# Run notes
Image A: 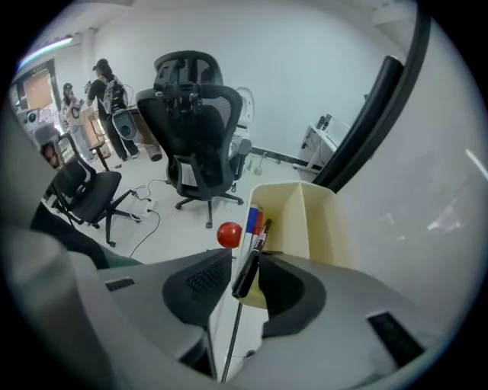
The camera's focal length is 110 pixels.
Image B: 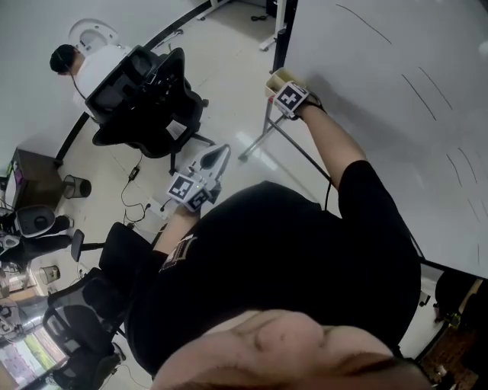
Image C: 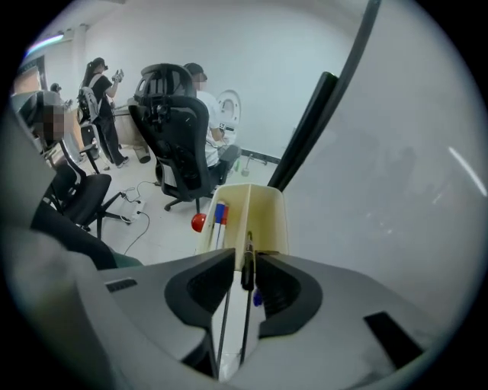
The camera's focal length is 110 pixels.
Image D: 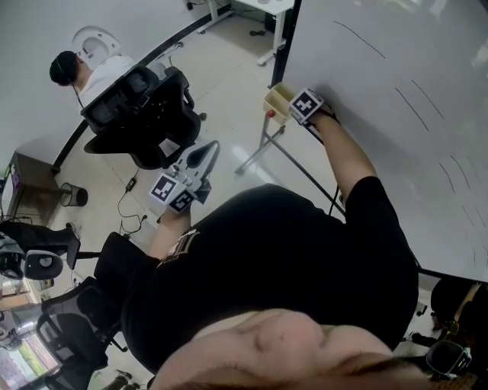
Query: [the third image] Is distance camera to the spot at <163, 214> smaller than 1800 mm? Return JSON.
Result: {"value": true}
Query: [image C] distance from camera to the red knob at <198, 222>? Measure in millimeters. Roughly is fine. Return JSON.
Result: {"value_mm": 155}
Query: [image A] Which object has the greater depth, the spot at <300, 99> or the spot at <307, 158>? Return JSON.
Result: {"value": "spot at <307, 158>"}
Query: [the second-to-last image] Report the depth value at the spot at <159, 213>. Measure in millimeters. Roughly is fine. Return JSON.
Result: {"value_mm": 898}
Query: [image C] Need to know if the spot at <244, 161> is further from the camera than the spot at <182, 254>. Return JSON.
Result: {"value": true}
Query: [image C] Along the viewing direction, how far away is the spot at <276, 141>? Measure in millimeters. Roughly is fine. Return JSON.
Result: {"value_mm": 1656}
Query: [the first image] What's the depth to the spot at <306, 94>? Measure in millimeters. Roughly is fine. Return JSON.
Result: {"value_mm": 1132}
